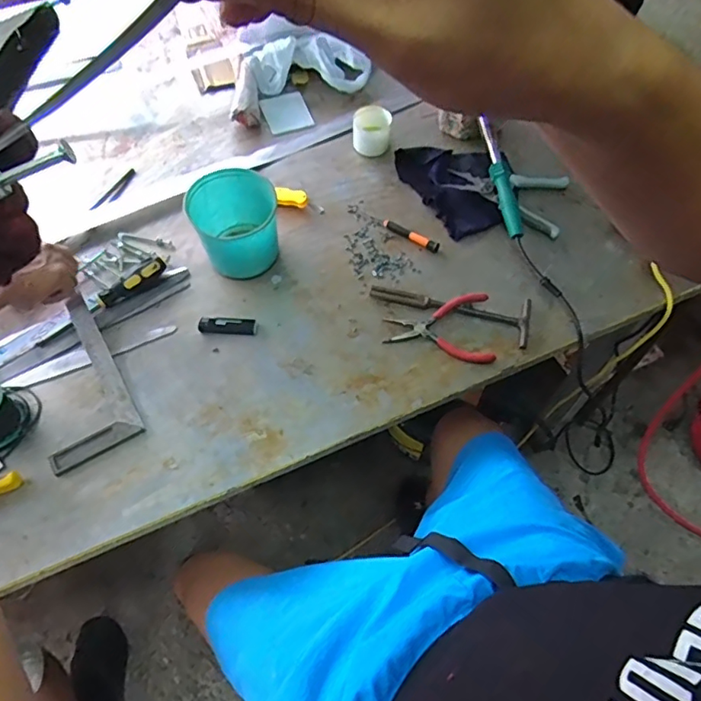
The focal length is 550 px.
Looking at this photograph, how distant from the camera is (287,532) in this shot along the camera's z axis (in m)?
1.369

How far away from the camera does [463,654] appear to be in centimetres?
39.5

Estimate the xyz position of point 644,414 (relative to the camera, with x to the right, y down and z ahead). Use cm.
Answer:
(85.8, 18.8, 159.7)

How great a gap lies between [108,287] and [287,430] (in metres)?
0.345

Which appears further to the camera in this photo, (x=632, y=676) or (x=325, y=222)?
(x=325, y=222)

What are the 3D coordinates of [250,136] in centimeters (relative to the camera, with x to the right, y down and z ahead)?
(-18.1, -38.5, 98.7)

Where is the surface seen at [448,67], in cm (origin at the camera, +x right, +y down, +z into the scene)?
(3.0, -8.6, 16.7)

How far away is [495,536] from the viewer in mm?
564

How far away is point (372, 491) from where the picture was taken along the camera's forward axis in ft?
4.620

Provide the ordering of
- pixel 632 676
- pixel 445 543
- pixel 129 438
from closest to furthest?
pixel 632 676 < pixel 445 543 < pixel 129 438

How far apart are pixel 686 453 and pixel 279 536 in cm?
110.8

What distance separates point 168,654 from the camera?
1.221 meters

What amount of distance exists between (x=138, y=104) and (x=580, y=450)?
131.5cm

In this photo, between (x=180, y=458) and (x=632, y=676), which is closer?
(x=632, y=676)

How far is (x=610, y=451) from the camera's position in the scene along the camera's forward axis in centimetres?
147.2

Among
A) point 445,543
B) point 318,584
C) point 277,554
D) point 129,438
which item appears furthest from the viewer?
point 277,554

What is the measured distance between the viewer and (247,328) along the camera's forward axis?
2.495 ft

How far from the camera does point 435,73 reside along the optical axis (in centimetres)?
17.0

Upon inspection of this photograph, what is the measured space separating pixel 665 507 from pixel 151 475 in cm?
131.3

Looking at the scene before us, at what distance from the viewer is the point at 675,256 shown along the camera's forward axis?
30.9 cm

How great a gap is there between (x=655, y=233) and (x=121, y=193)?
2.739 ft

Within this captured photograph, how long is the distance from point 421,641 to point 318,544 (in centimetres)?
93.8

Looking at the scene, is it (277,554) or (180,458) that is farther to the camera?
(277,554)
